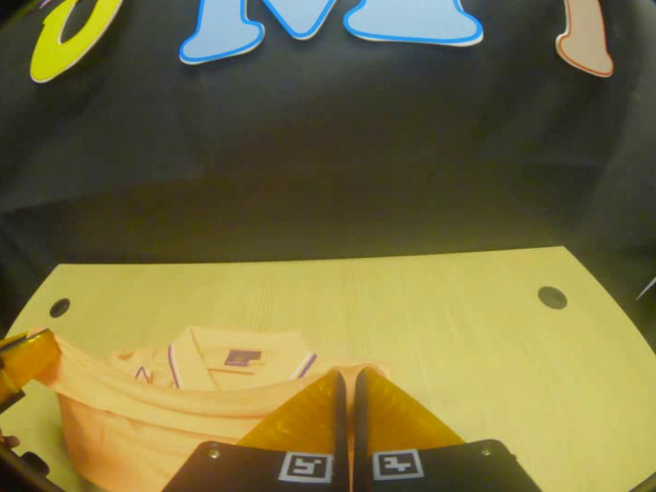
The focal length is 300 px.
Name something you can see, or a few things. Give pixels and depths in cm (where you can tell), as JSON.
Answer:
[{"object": "shirt", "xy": [127, 441]}, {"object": "collar", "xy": [237, 356], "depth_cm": 29.9}]

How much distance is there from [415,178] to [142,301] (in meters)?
0.453

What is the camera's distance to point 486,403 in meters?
0.233

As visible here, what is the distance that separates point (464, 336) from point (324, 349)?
0.173 m

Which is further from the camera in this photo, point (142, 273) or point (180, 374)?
point (142, 273)

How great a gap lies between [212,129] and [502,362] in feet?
1.562

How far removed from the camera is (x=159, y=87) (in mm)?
279

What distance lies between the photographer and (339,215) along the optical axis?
1.341 feet

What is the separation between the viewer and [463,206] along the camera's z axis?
39.9 cm

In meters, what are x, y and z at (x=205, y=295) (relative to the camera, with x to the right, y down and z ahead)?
(-0.181, 0.081, 0.402)

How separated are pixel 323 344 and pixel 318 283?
0.389 ft

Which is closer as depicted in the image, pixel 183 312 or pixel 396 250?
pixel 183 312

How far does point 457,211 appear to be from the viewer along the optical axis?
0.405 metres

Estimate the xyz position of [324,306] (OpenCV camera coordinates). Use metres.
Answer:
(-0.005, 0.090, 0.381)

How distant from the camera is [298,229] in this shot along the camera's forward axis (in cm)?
42.5

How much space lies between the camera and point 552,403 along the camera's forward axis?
20.8 cm

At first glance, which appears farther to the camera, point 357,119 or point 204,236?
point 204,236

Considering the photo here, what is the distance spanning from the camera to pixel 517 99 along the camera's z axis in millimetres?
279
